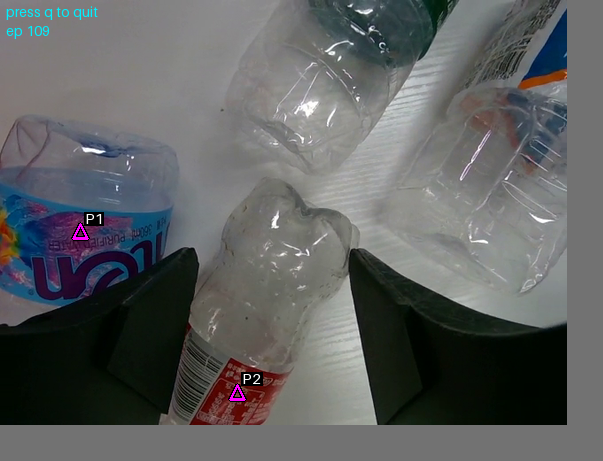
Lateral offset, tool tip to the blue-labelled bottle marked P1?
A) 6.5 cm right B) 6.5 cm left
B)
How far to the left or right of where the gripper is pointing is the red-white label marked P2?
1.3 cm left
